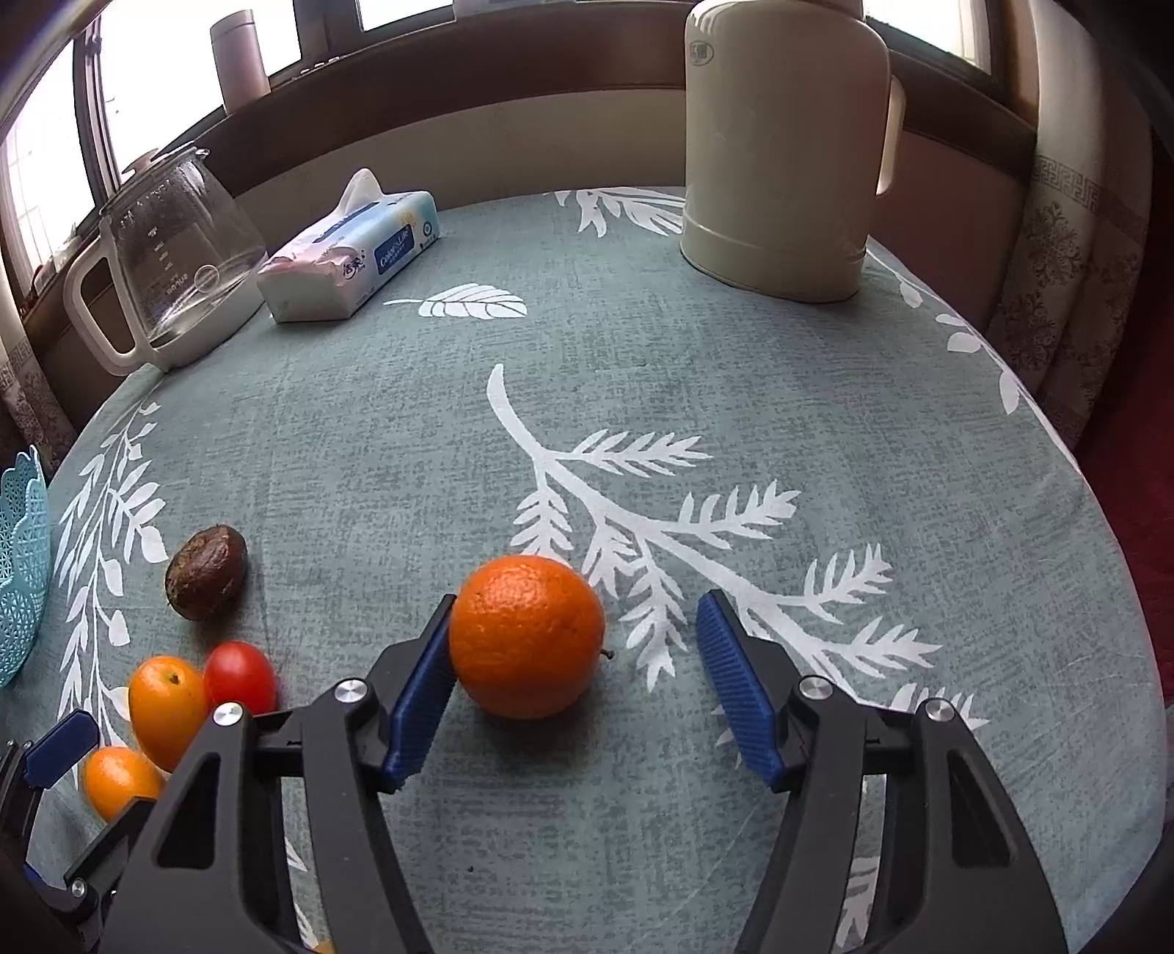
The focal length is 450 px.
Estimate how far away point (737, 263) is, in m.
0.226
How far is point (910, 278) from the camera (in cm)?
24.4
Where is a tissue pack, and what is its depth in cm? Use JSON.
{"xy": [353, 257], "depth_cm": 23.8}
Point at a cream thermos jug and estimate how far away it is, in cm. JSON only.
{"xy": [782, 147], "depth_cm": 16.6}
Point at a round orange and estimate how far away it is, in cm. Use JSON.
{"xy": [527, 635], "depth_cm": 8.8}
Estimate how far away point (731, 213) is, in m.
0.209
